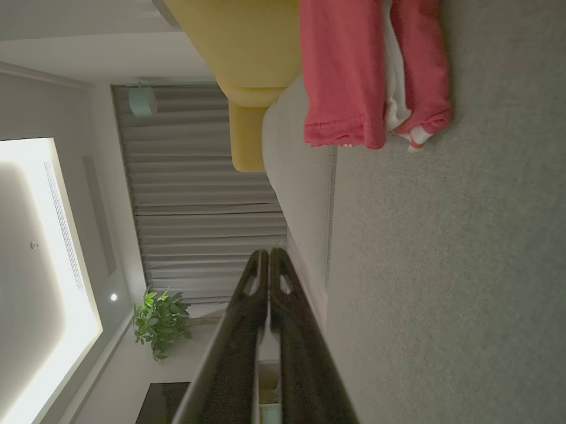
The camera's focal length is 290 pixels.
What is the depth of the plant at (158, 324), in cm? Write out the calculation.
Physical size ≈ 56.7 cm
Edge pixels: (135, 327), (185, 322)
Size in pixels = √((185 - 135)² + (327 - 322)²) = 50 px
Distance = focal length × physical size / size in pixels = 290 × 56.7 / 50 = 328.9 cm
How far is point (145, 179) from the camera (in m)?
3.697
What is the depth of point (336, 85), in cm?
22.6
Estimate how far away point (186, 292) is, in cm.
425.5
